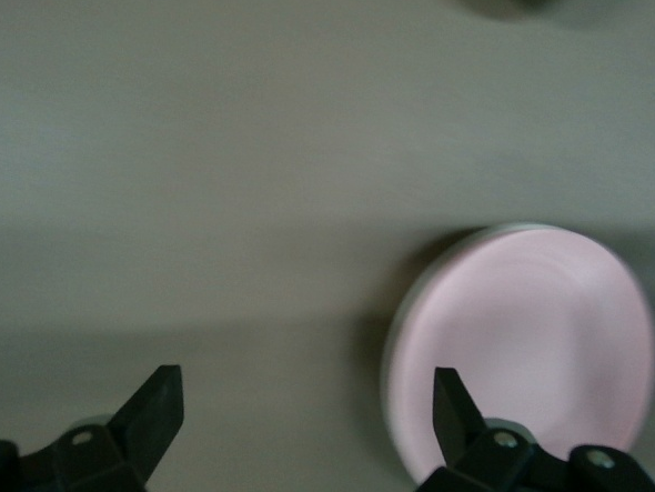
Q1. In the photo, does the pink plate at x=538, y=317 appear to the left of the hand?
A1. no

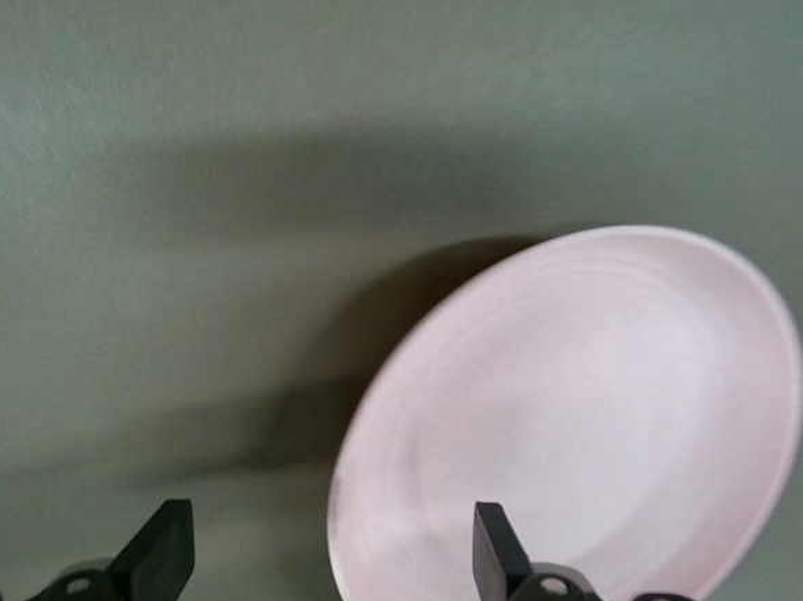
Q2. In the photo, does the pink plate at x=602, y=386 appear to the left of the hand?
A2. no

